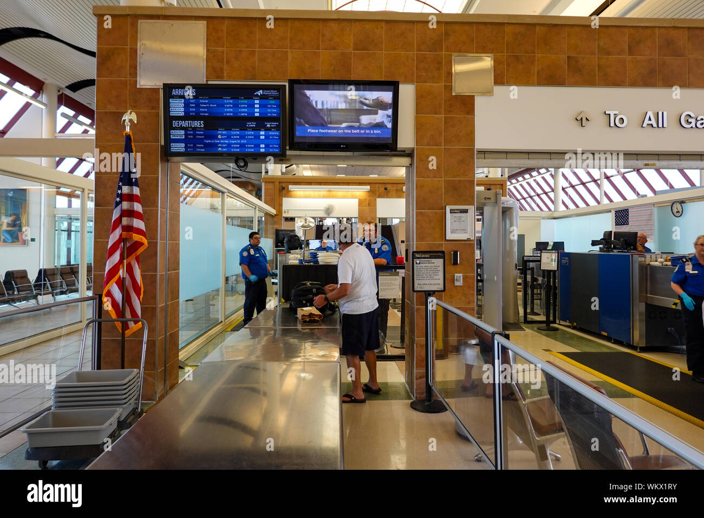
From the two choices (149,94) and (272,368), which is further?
(149,94)

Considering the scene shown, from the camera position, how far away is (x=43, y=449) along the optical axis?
2301 mm

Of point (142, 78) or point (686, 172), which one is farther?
point (686, 172)

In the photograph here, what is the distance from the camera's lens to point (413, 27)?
401cm

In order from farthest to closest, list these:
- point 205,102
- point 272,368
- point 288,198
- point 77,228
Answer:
point 288,198 > point 77,228 > point 205,102 > point 272,368

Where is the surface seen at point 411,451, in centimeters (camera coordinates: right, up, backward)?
(46, -148, -296)

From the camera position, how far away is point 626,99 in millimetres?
4113

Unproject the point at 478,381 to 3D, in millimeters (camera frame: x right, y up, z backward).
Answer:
(803, -772, -2436)

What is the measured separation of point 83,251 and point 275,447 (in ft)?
25.3

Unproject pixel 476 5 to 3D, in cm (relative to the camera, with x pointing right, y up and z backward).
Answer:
(212, 432, -657)

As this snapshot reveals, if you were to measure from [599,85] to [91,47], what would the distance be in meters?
9.01

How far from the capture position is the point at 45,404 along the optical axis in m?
3.77

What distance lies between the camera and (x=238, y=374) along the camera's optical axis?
217cm

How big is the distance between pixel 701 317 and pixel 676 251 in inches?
309

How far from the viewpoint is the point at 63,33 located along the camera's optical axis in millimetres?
7113

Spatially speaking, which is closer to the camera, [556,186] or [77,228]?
[77,228]

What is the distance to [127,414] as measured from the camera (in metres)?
2.67

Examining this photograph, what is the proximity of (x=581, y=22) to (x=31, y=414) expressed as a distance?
662cm

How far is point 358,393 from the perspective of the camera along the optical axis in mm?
3885

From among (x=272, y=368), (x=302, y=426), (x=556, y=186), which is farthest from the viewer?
(x=556, y=186)

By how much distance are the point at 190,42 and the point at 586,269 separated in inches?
281

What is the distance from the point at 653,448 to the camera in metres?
1.17

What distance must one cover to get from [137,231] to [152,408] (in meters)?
2.27
